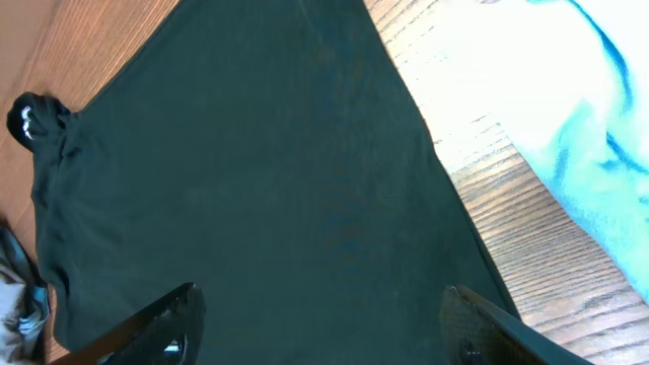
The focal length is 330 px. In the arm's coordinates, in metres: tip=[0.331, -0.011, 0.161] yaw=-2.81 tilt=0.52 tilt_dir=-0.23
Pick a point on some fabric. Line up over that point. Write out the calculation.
Fabric: pixel (241, 177)
Going straight down, the gripper lands at: (422, 196)
Offset right in the picture ≈ -0.173 m
Offset up in the picture ≈ 0.001 m
Picture right, in the arm's axes = (cos(yaw), sin(yaw)) = (cos(-2.81), sin(-2.81)) = (-0.946, -0.326)
Picture up, in the arm's axes = (-sin(yaw), cos(yaw)) = (0.326, -0.946)
Move = offset right × picture right + offset up × picture up = -0.173 × (-0.946, -0.326) + 0.001 × (0.326, -0.946) = (0.164, 0.055) m
Goal = tip + move = (0.331, -0.011) + (0.164, 0.055) = (0.495, 0.044) m
Length of the move = √(0.164² + 0.055²) = 0.173 m
Lined up before the move (within 0.02 m)? 0.173 ≥ 0.02, so no
